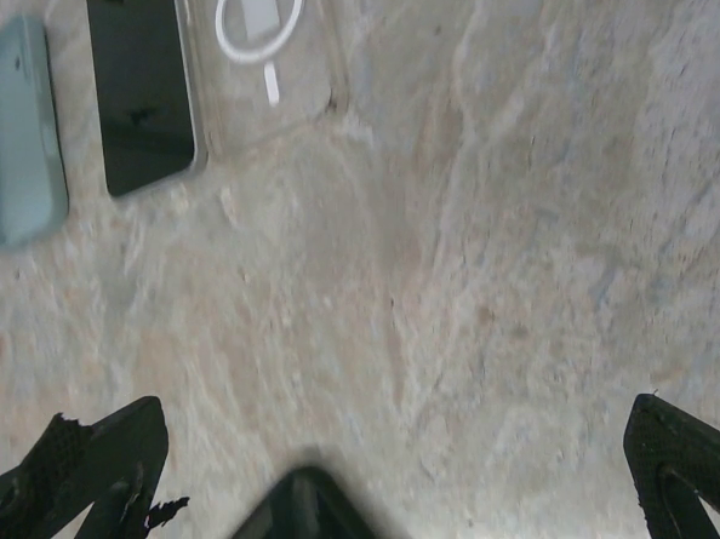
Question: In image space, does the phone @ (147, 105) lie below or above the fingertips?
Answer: Above.

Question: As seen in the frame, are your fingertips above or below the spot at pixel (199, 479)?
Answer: Above.

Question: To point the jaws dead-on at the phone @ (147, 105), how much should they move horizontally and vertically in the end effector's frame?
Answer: Left by 13 cm, then up by 3 cm.

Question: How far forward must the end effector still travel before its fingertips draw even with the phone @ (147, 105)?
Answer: 19 cm.

